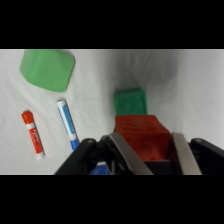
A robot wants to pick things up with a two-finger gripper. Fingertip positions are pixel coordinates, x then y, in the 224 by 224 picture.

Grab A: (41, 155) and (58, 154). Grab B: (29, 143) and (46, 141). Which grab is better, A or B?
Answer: B

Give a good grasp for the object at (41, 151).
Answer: [[28, 135], [42, 134]]

